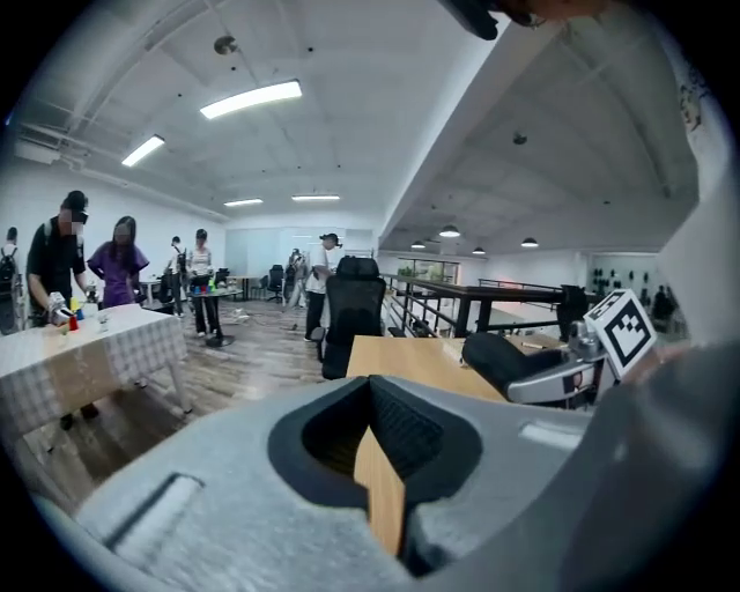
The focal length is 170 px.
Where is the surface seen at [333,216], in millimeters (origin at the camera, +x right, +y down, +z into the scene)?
(-1193, -2440, 5405)

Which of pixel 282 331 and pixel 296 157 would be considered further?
pixel 296 157

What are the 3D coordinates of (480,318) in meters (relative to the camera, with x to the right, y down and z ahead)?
(0.681, 0.169, 0.970)

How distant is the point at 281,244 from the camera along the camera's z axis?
17.068 feet

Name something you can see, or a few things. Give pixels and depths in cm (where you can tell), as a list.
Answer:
- checkered table (82, 346)
- black office chair (354, 311): 145.9 cm

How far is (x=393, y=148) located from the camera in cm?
310.1

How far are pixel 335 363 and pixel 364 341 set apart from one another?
19.62 inches

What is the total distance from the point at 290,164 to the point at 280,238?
231.8 cm

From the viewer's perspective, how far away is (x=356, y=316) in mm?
1461

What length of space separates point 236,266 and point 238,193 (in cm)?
252.5

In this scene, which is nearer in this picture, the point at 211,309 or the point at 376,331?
the point at 376,331

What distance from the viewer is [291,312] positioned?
415.6 cm

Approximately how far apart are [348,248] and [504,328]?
5.151 metres

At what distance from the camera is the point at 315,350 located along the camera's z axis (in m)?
2.294

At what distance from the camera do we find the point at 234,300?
4.878 metres

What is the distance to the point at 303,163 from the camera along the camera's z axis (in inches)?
146.83

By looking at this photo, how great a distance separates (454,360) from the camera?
59.0 centimetres

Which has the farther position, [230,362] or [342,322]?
[230,362]
